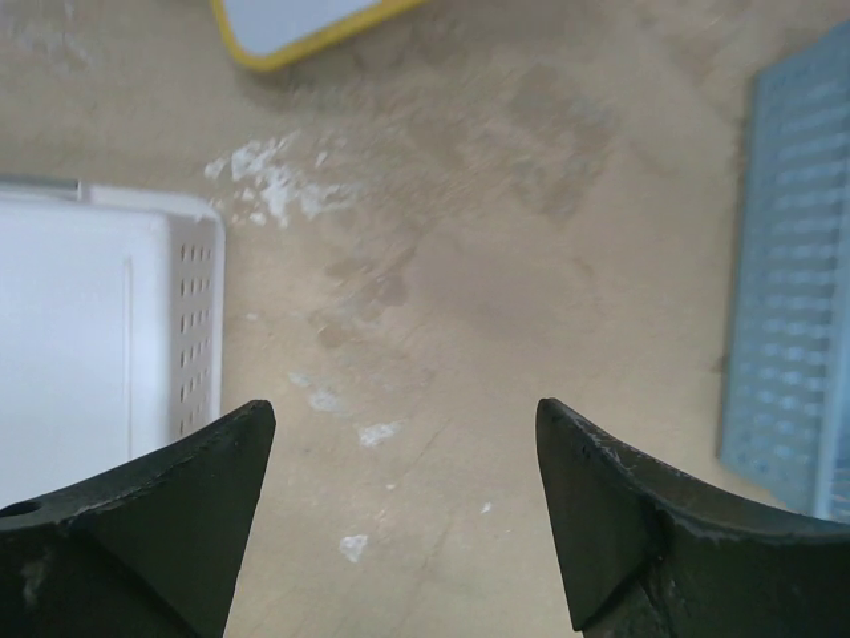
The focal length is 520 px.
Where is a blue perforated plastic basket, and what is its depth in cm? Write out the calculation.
Position in the image: (786, 402)
Endpoints: (785, 60), (785, 503)
Size in pixels = 503 - 60 = 443 px
Physical size ~ 26.8 cm
Distance from the camera = focal length * physical size / size in pixels = 520 * 26.8 / 443 = 31.5 cm
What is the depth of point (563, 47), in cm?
30.4
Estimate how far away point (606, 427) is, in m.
0.339
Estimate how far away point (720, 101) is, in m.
0.333
